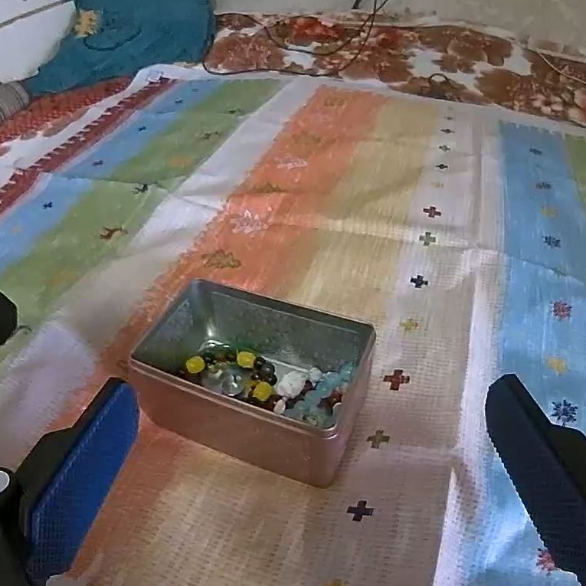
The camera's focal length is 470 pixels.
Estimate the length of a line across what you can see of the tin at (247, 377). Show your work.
Physical span: about 11.3 cm
Endpoints: (221, 452), (275, 298)
Apparent span = sqrt((275 - 221)^2 + (452 - 298)^2) = 163 px
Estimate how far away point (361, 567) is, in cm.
22.6
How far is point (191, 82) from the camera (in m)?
0.86
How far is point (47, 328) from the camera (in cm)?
36.2
